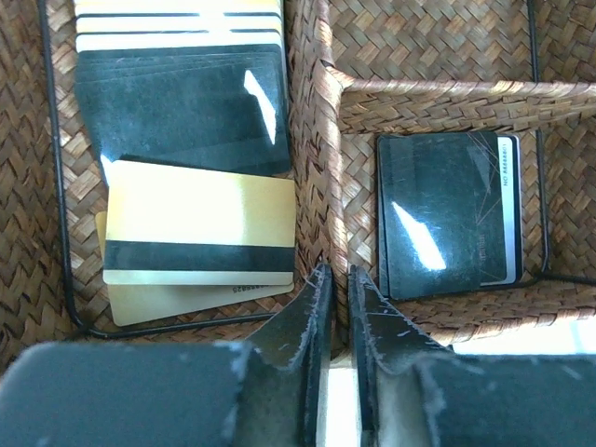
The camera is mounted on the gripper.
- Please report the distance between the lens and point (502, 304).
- 186 millimetres
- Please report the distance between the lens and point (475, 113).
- 186 millimetres
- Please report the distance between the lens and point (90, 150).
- 197 millimetres
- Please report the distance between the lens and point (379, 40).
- 217 millimetres
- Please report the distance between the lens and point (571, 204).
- 212 millimetres
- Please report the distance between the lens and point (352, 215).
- 212 millimetres
